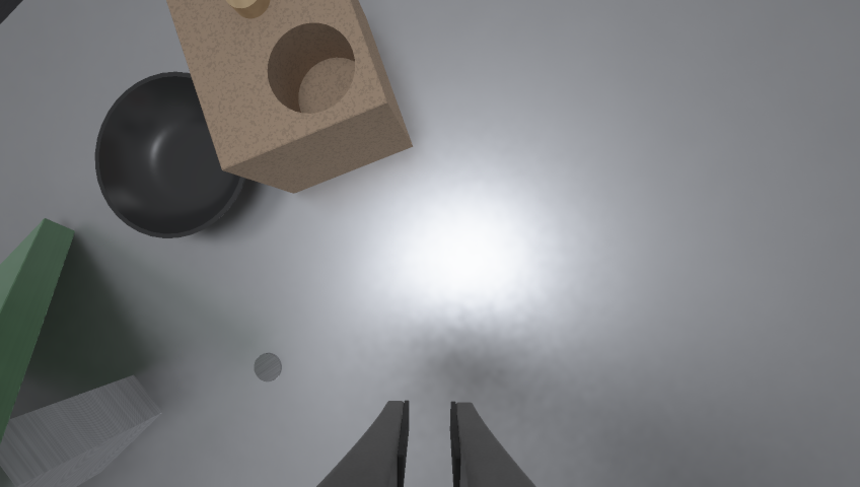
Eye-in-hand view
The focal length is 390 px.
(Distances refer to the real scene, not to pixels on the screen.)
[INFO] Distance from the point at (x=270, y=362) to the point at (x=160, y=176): 15.5 centimeters
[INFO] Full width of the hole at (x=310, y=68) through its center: 4.5 centimeters
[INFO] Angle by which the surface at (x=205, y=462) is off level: 0°
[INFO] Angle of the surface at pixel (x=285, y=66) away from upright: 0°
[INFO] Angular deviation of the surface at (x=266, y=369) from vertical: 90°
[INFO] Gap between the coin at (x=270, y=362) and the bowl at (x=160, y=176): 9.2 centimeters
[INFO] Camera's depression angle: 83°
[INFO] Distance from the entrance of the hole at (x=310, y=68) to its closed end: 3.4 centimeters
